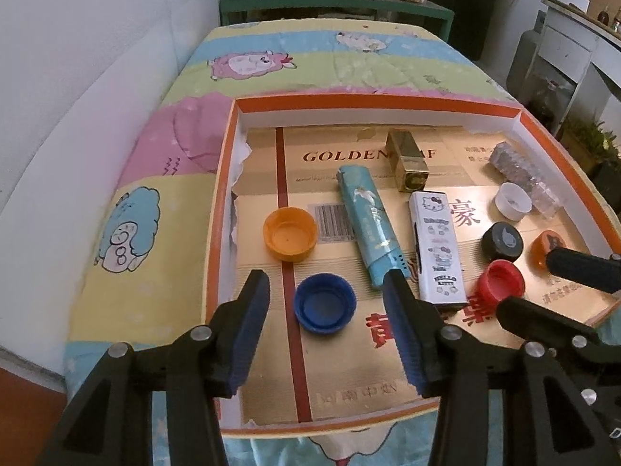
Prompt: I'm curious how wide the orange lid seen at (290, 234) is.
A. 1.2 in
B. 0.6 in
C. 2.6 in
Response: A

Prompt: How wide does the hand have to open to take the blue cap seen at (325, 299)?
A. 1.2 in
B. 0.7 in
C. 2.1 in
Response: A

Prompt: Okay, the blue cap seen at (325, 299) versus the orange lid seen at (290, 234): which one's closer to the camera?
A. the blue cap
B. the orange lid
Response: A

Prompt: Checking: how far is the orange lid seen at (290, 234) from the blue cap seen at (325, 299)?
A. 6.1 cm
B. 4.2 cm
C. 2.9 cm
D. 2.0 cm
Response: B

